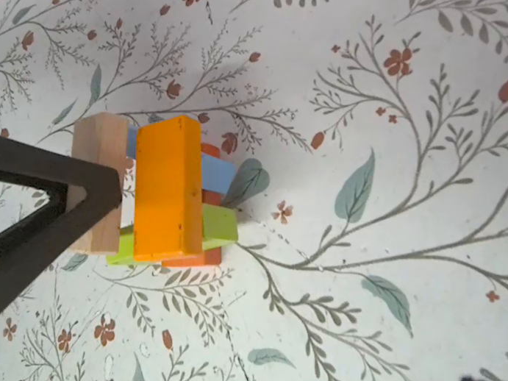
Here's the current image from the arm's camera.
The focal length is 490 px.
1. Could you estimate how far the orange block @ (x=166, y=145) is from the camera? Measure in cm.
The orange block @ (x=166, y=145) sits about 22.1 centimetres away.
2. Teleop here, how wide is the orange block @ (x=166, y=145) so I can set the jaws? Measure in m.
Probably around 0.031 metres.
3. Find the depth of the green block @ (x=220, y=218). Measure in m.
0.230 metres from the camera.
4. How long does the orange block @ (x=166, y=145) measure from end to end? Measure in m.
It's 0.058 metres long.
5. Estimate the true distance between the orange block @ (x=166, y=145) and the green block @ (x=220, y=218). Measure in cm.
roughly 4.1 centimetres
